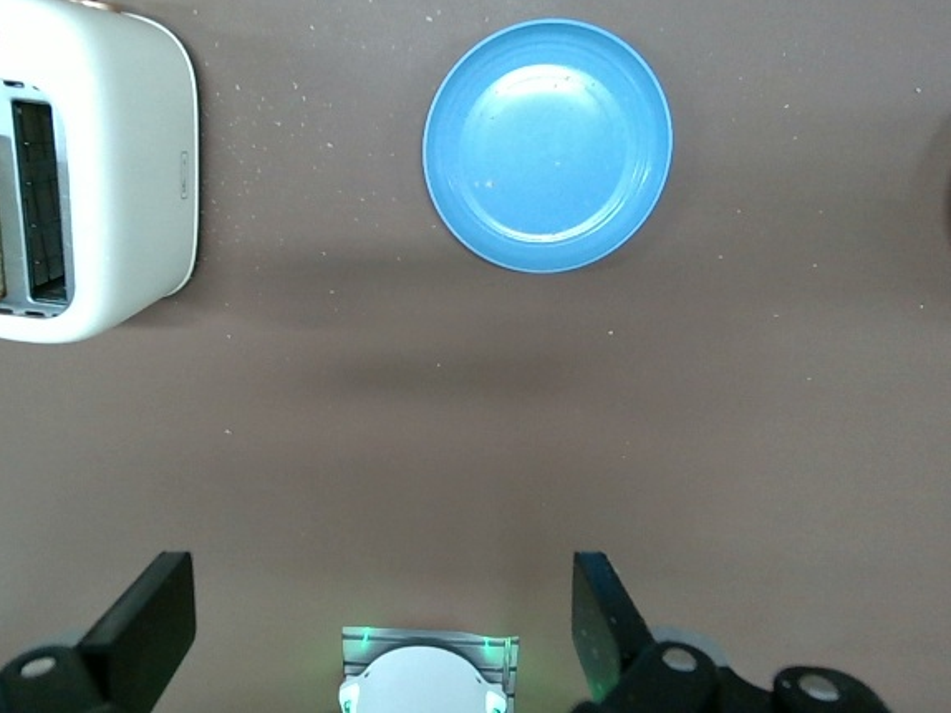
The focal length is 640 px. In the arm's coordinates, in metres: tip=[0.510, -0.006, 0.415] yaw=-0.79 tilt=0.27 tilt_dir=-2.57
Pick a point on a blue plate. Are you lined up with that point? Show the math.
Blue plate: pixel (547, 131)
Where the gripper would land: (441, 227)
Offset right in the picture ≈ 0.089 m
Offset up in the picture ≈ 0.080 m
Picture right, in the arm's axes = (cos(yaw), sin(yaw)) = (cos(-0.79), sin(-0.79)) = (0.704, -0.710)
Picture up, in the arm's axes = (-sin(yaw), cos(yaw)) = (0.710, 0.704)
Move = offset right × picture right + offset up × picture up = 0.089 × (0.704, -0.710) + 0.080 × (0.710, 0.704) = (0.119, -0.007) m
New position = tip + move = (0.510, -0.006) + (0.119, -0.007) = (0.629, -0.013) m
Distance to move = √(0.119² + (-0.007)²) = 0.119 m
Lined up (within 0.02 m)? 0.119 ≥ 0.02, so no
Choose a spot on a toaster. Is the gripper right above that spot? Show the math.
Toaster: pixel (80, 87)
Where the gripper would land: (441, 227)
Offset right in the picture ≈ -0.211 m
Offset up in the picture ≈ 0.121 m
Picture right, in the arm's axes = (cos(yaw), sin(yaw)) = (cos(-0.79), sin(-0.79)) = (0.704, -0.710)
Picture up, in the arm's axes = (-sin(yaw), cos(yaw)) = (0.710, 0.704)
Move = offset right × picture right + offset up × picture up = -0.211 × (0.704, -0.710) + 0.121 × (0.710, 0.704) = (-0.063, 0.235) m
New position = tip + move = (0.510, -0.006) + (-0.063, 0.235) = (0.447, 0.229) m
Distance to move = √((-0.063)² + 0.235²) = 0.243 m
Lined up (within 0.02 m)? 0.243 ≥ 0.02, so no
